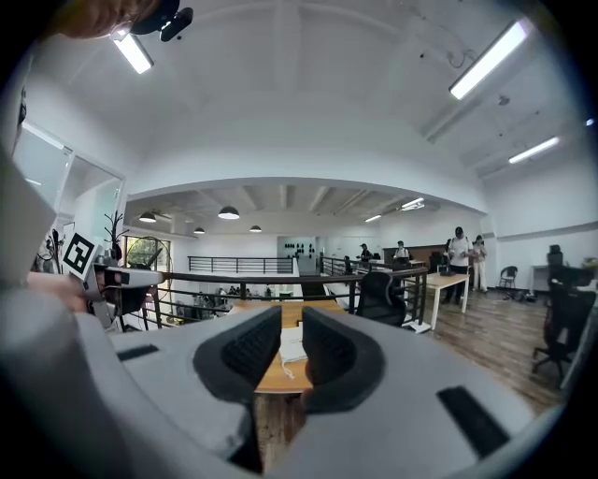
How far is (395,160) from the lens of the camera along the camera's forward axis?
1.691 m

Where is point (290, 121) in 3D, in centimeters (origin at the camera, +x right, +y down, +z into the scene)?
(-1.0, -167.1, 165.4)

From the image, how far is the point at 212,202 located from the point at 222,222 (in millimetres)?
1680

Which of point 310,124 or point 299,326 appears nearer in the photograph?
point 299,326

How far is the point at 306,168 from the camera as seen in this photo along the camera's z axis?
5.185ft

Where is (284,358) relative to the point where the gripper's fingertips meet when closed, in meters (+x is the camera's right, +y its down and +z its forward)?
(-0.022, 0.503, 0.442)

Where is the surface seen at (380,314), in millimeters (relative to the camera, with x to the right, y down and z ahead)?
(554, 462, 728)

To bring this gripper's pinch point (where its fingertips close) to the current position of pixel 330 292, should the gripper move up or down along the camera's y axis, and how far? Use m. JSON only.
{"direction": "down", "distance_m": 2.227}

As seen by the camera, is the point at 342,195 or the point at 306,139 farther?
the point at 342,195

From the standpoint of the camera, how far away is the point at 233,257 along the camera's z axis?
7.196m

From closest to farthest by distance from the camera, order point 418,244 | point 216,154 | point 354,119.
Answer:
1. point 216,154
2. point 354,119
3. point 418,244

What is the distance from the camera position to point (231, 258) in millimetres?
7187

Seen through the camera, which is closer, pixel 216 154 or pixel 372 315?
pixel 372 315

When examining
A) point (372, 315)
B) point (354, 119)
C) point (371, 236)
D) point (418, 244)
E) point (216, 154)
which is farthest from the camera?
point (371, 236)

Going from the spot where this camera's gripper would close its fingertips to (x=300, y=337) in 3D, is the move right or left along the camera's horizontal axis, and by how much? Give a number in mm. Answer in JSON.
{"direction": "right", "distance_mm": 62}

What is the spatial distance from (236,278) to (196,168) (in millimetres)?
1481

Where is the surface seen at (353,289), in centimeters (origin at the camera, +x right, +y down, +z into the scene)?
(74.1, 58.7, 154.1)

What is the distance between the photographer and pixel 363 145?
66.12 inches

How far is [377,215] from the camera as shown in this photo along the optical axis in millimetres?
6330

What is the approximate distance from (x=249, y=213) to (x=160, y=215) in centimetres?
413.9

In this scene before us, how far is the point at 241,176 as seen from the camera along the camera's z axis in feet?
5.033

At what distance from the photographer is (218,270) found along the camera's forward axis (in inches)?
281.51

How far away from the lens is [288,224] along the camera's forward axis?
731.7 cm

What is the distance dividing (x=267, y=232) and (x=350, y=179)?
5945 millimetres

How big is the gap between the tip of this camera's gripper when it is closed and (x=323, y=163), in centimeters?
184.6

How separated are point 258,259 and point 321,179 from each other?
6.360m

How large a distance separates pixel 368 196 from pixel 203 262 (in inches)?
342.37
